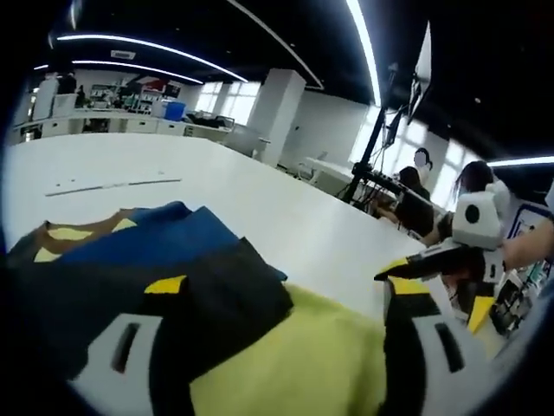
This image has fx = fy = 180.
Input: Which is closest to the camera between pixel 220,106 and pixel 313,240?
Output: pixel 313,240
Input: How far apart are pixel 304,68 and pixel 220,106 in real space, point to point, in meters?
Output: 3.2 meters
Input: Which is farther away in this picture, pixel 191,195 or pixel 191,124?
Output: pixel 191,124
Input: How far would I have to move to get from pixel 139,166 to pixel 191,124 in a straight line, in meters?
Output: 2.3 meters
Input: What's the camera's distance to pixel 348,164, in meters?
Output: 4.2 meters
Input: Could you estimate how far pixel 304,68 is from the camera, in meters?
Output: 3.1 meters
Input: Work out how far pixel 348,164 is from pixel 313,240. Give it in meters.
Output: 4.3 meters
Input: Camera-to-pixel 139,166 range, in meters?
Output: 0.3 meters
